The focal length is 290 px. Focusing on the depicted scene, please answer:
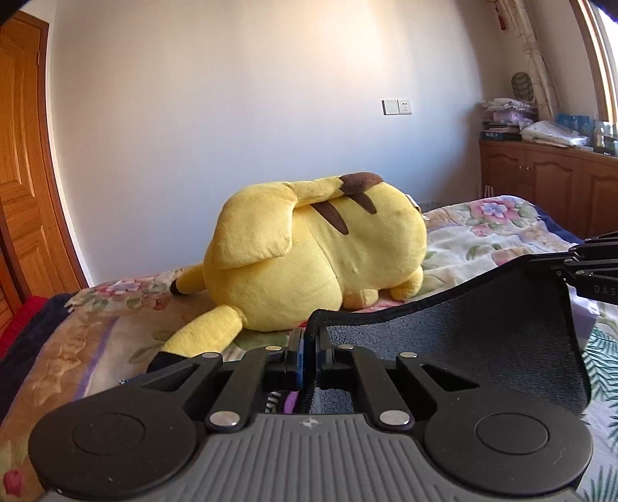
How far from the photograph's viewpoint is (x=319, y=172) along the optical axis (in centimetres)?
141.9

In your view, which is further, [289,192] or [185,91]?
[185,91]

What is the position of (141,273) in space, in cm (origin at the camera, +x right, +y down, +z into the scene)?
(-97.0, 3.5, 143.5)

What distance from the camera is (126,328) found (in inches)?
18.33

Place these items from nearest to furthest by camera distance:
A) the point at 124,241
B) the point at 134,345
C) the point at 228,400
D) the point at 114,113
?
the point at 228,400 < the point at 134,345 < the point at 114,113 < the point at 124,241

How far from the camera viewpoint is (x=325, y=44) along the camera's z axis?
3.767 ft

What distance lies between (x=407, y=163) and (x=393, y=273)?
1233mm

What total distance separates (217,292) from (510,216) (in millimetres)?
837

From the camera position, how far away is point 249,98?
1.206 m

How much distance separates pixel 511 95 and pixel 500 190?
765 mm

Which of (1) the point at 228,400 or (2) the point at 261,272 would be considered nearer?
(1) the point at 228,400

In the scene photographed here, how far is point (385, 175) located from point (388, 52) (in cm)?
73.1

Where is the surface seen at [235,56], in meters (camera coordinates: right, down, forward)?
(-0.375, -1.040, 1.099)

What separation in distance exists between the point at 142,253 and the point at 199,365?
1.590 m

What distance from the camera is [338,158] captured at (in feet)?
4.608

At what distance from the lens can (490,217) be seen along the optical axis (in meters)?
0.740

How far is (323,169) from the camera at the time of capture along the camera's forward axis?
1.416 m

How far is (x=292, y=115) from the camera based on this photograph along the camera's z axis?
128.1 centimetres

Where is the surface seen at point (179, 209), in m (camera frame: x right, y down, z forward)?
(-0.683, -0.302, 1.350)

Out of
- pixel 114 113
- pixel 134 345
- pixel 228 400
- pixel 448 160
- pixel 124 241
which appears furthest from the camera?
pixel 448 160

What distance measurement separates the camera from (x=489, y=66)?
1273 millimetres

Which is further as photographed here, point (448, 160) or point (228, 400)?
point (448, 160)

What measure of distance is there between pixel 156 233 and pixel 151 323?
1059mm
